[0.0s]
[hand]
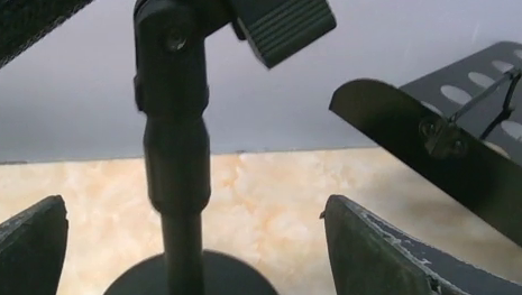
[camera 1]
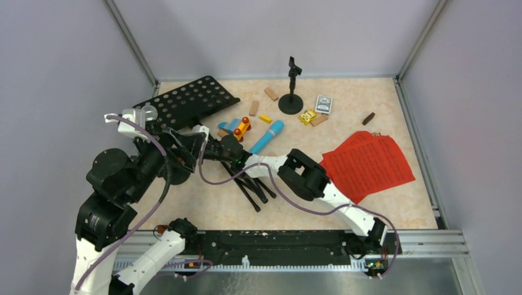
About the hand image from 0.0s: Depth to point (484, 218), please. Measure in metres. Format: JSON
{"estimate_m": 0.232}
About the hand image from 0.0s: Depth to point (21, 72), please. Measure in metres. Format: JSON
{"estimate_m": 0.383}
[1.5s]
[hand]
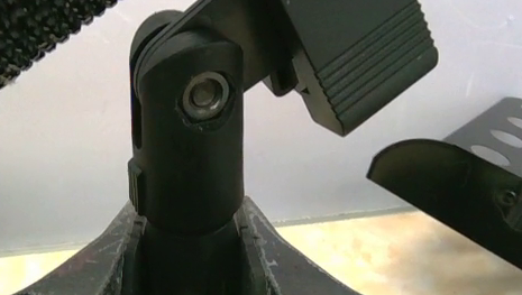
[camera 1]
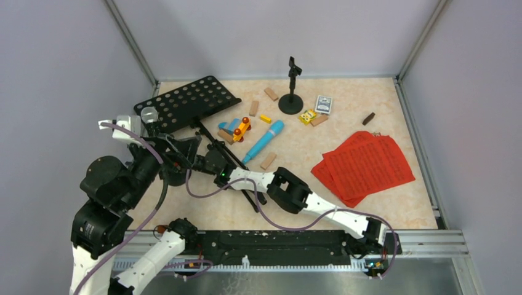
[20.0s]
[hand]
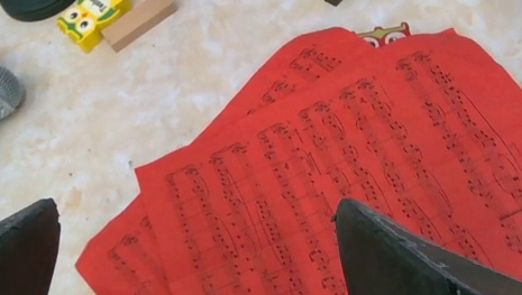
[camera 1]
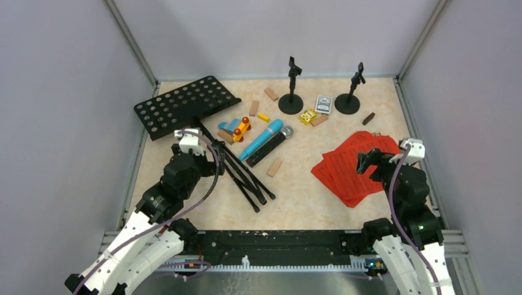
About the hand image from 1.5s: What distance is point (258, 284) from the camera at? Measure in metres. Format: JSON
{"estimate_m": 0.092}
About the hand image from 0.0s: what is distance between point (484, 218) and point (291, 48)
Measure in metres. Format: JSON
{"estimate_m": 0.139}
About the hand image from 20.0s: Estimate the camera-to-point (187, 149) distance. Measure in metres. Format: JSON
{"estimate_m": 0.409}
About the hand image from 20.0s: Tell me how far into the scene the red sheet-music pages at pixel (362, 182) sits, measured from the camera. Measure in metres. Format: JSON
{"estimate_m": 0.373}
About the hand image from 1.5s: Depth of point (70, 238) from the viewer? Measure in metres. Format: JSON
{"estimate_m": 0.363}
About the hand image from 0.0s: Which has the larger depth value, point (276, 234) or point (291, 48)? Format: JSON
{"estimate": "point (276, 234)"}
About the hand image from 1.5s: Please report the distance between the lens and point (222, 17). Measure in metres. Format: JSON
{"estimate_m": 0.092}
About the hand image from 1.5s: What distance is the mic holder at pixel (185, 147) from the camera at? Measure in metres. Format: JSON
{"estimate_m": 0.093}
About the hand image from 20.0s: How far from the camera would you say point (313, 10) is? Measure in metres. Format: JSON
{"estimate_m": 0.458}
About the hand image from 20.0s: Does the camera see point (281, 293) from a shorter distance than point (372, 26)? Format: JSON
{"estimate": true}
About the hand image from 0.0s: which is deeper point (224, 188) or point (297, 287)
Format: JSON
{"estimate": "point (224, 188)"}
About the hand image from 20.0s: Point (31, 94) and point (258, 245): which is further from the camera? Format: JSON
{"estimate": "point (31, 94)"}
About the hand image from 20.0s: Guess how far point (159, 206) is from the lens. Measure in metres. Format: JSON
{"estimate_m": 0.392}
